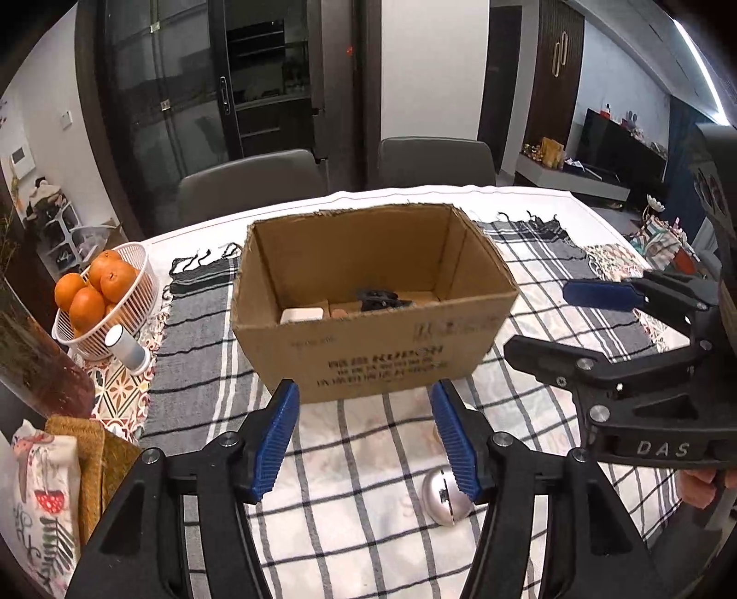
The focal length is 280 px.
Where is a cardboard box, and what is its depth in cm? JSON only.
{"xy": [423, 252], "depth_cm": 34.6}
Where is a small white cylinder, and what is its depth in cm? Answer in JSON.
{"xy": [134, 356], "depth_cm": 30.4}
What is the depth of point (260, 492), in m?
0.063
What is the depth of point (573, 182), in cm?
202.4
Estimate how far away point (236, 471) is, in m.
0.064
